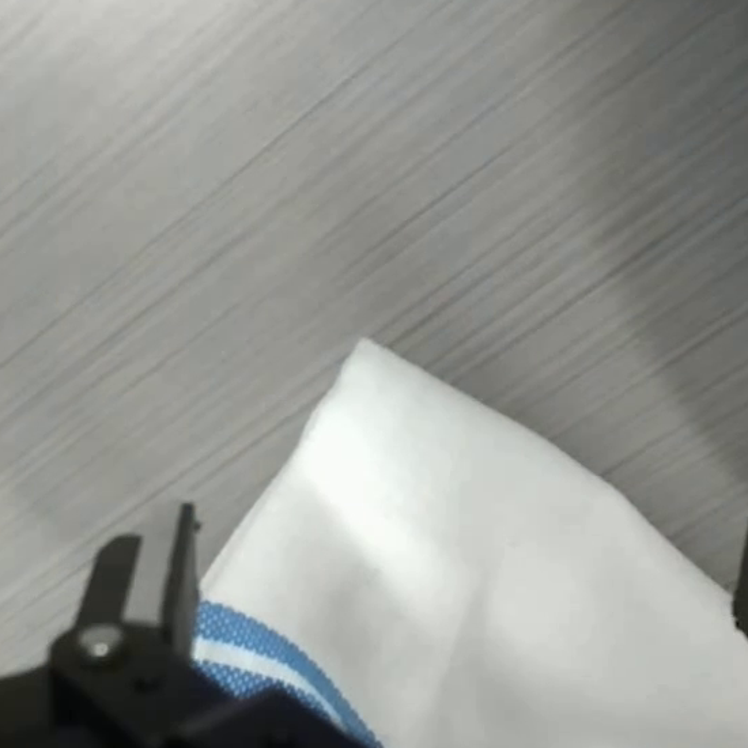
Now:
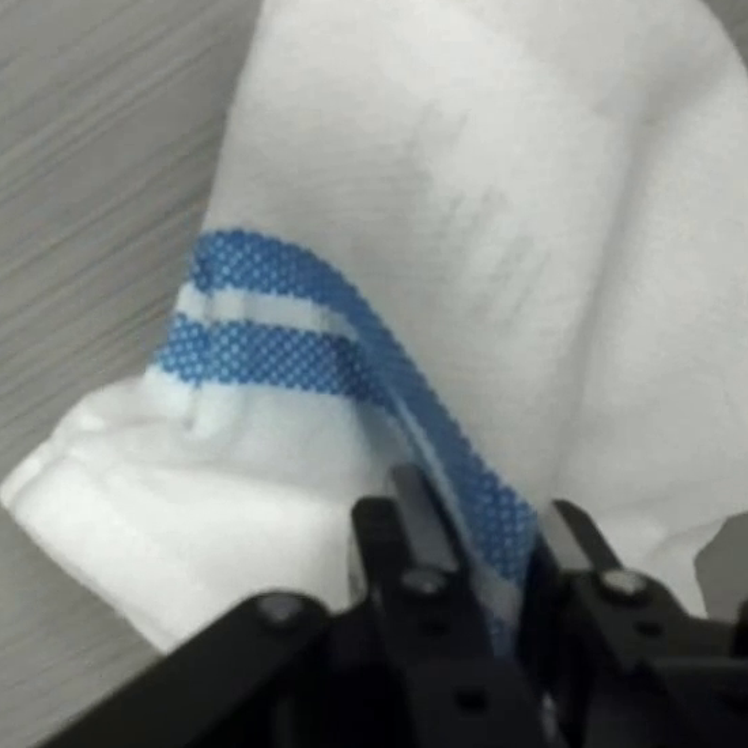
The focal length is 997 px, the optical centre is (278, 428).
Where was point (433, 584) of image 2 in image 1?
on the gripper
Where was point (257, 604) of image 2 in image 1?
on the gripper
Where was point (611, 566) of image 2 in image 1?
on the gripper
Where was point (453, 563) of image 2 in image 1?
on the gripper
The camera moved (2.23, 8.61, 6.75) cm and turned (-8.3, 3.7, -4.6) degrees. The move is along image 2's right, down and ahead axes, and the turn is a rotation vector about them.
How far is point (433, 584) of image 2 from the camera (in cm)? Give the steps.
In image 1: it moves with the camera, so can't triangulate
Estimated depth ≈ 12.9 cm
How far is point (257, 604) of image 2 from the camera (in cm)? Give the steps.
In image 1: it moves with the camera, so can't triangulate
Estimated depth ≈ 12.1 cm
